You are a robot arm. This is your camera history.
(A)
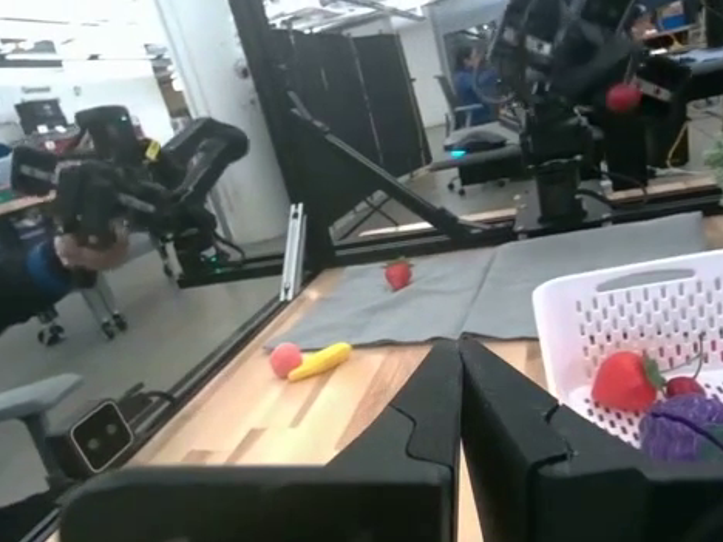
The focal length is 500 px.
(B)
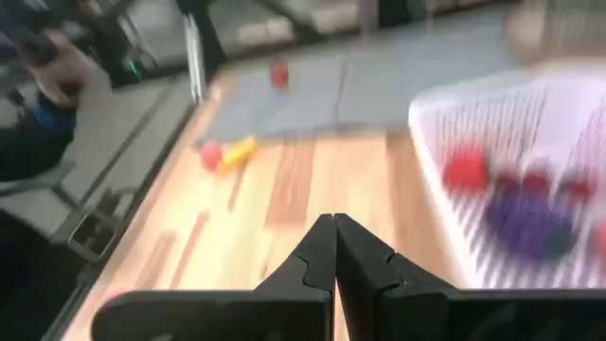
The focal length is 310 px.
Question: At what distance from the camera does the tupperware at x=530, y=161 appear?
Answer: 29.2 cm

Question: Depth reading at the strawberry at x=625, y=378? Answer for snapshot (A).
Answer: 30.1 cm

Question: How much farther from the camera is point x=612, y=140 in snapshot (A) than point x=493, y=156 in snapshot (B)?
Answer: 63.9 cm

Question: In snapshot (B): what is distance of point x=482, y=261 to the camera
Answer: 24.3 cm

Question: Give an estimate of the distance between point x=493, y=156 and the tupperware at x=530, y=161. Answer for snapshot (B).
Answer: 3.2 cm

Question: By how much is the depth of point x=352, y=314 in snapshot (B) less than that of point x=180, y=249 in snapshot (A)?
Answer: 79.3 cm

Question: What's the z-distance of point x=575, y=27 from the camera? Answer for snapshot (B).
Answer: 37.9 cm

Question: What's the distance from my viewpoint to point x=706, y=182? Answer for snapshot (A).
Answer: 63.0 cm

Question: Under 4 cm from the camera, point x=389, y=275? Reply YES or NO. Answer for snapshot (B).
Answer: NO

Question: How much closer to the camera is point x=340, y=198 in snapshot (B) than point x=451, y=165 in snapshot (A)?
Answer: 71.1 cm

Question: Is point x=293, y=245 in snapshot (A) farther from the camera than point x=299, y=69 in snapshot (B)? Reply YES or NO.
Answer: YES

